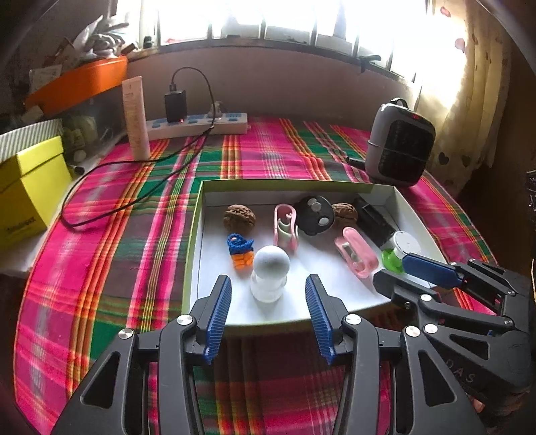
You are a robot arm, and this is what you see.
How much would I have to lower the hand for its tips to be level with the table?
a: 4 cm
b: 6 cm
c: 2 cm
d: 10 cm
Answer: a: 4 cm
